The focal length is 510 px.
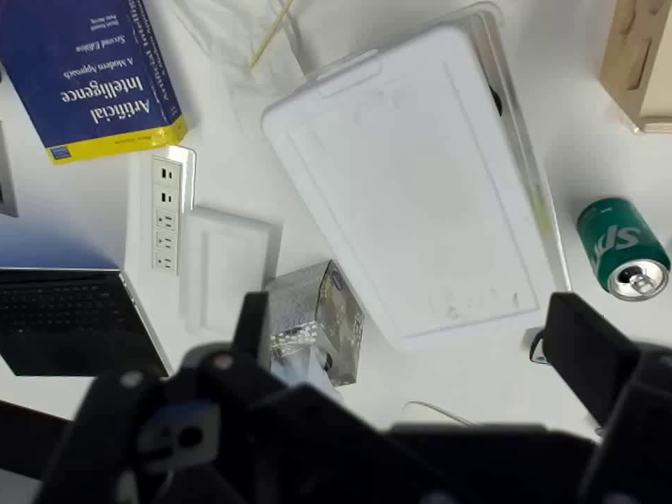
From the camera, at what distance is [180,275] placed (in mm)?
782

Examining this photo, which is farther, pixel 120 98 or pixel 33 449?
pixel 33 449

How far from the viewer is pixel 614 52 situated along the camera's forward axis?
19.86 inches

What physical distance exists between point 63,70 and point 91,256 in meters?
0.32

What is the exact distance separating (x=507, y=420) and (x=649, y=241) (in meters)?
0.43

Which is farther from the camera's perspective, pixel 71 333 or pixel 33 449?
pixel 33 449

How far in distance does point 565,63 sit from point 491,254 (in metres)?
0.21

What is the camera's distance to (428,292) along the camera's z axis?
0.58 metres

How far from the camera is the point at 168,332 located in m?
0.87

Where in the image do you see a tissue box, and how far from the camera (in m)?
(316, 319), 0.634 m

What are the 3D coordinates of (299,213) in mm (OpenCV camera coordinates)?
(-50, -53, 693)

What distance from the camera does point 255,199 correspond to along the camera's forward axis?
69.3 centimetres

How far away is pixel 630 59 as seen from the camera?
46.2 cm

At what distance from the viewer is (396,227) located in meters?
0.54

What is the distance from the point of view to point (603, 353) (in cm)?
13.3

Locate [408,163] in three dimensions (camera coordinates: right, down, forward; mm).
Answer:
(69, -85, 496)

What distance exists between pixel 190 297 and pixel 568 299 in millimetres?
705

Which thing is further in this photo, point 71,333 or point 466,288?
point 71,333
